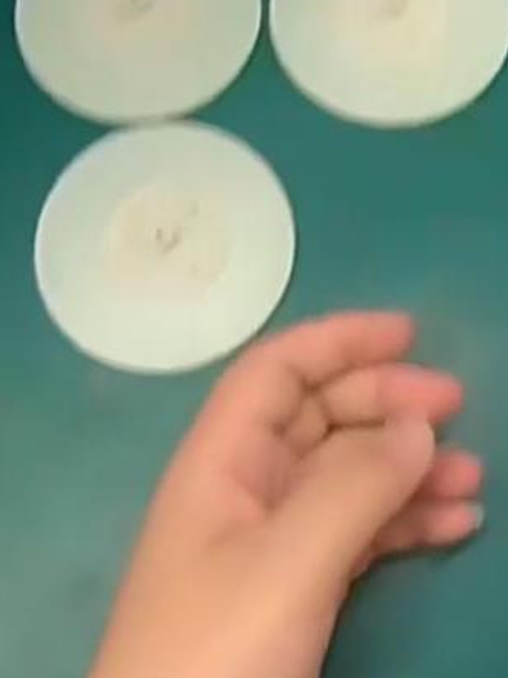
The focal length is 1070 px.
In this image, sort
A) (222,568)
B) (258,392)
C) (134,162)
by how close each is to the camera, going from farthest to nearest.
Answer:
(134,162)
(258,392)
(222,568)

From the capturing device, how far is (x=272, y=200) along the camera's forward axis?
36.4 cm

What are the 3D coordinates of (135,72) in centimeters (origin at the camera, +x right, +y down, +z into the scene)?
(-4.1, -9.4, 37.7)

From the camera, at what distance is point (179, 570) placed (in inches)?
10.64

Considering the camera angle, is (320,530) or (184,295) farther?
(184,295)

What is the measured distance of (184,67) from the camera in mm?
379

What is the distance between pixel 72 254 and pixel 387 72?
0.127 metres

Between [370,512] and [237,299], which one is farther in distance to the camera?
[237,299]

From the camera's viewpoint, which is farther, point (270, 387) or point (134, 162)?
point (134, 162)

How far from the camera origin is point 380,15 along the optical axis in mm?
380

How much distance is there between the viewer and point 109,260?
1.177ft

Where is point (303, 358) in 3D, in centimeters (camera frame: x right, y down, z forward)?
(1.5, 0.6, 30.8)

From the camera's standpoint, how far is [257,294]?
14.33 inches

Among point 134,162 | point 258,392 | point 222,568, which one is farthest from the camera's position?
point 134,162

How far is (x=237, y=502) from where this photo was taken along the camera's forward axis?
281 millimetres

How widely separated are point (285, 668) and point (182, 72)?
0.692 feet

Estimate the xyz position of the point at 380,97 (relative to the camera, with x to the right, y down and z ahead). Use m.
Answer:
(0.045, -0.085, 0.373)

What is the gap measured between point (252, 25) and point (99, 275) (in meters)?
0.108

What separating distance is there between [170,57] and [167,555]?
0.186m

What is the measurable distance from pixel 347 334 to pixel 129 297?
0.272 ft

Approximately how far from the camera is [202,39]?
15.03 inches

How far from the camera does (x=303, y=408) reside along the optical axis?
321 mm
